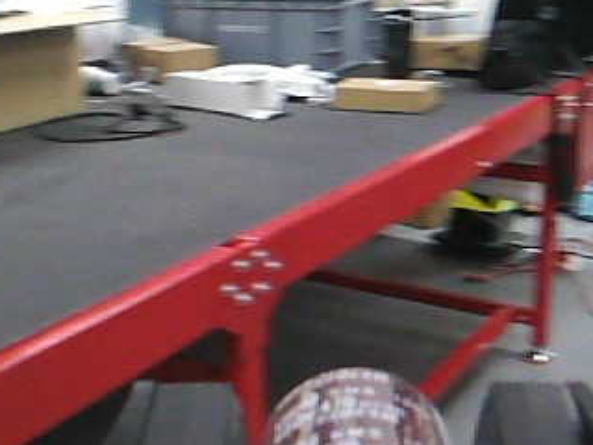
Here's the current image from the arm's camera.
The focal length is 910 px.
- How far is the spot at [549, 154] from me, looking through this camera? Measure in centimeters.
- 222.2 cm.
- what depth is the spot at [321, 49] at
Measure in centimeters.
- 247.1 cm.
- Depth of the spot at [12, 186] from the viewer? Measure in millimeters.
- 1566 mm.
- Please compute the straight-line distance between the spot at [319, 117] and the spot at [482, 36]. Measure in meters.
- 0.657 m.
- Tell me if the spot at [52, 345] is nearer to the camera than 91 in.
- Yes.
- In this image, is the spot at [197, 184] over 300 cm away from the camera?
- No.
